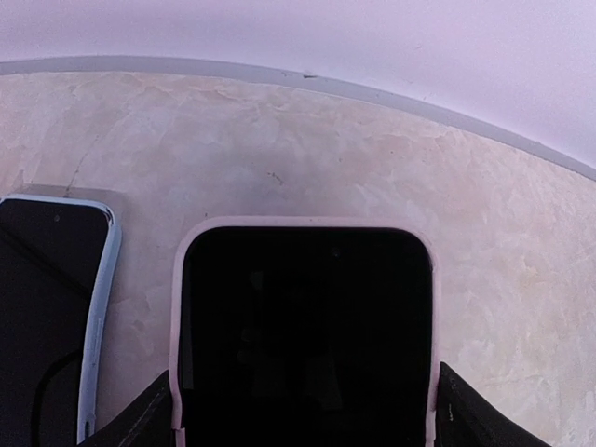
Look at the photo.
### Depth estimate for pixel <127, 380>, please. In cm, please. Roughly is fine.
The camera is 11 centimeters from pixel <127, 380>.

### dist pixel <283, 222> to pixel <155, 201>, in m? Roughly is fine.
I'd say 0.08 meters.

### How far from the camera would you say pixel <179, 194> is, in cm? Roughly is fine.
It's roughly 15 centimeters from the lens.

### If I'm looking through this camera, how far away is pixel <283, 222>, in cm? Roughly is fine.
That's 9 centimeters.

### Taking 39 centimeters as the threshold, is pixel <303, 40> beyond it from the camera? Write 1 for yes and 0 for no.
0

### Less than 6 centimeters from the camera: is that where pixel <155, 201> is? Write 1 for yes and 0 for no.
0

